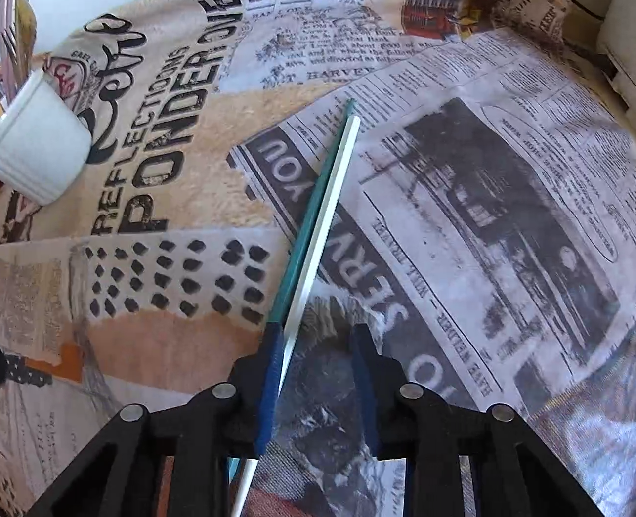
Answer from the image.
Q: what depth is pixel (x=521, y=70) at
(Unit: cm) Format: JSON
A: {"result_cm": 18.0}
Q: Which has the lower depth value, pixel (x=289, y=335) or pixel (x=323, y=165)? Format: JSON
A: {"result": "pixel (x=289, y=335)"}
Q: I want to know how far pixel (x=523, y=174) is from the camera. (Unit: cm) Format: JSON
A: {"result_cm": 14.4}
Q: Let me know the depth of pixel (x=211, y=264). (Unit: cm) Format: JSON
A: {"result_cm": 14.8}
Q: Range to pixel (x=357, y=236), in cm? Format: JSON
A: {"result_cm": 14.2}
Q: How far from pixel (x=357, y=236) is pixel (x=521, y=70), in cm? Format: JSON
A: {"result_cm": 21.9}
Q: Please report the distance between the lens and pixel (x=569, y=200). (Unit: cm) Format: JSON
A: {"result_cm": 13.7}
